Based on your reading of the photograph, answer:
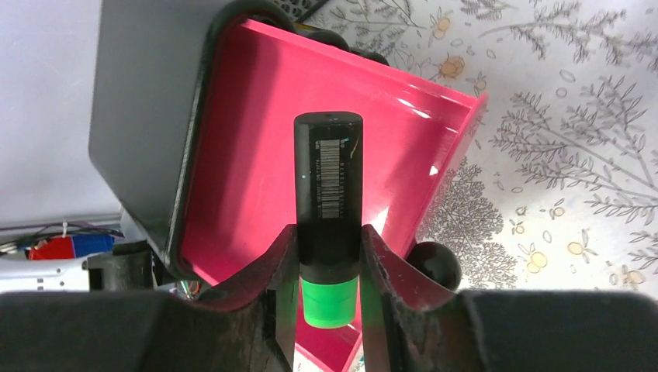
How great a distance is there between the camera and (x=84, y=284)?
450 millimetres

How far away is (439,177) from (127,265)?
453mm

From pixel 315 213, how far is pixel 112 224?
2.811 ft

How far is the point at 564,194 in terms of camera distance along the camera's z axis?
231 millimetres

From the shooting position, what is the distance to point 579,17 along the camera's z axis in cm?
22.2

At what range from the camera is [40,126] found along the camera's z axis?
566mm

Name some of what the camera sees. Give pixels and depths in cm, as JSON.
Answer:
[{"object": "green cap", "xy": [330, 303], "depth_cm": 13.9}]

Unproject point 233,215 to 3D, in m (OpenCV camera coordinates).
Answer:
(-0.075, 0.020, 0.255)

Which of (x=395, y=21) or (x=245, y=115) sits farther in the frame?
(x=395, y=21)

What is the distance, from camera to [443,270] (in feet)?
0.534

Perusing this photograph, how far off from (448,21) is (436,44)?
0.020 m

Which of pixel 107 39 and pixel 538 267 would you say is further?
pixel 107 39

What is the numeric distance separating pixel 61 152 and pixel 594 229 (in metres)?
0.795

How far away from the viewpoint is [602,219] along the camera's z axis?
218 mm

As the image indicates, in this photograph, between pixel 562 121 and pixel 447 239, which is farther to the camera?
pixel 447 239

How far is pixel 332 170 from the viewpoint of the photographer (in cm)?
12.2

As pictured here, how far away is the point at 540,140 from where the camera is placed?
23.9 cm

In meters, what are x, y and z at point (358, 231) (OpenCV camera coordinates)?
(0.010, 0.016, 0.133)
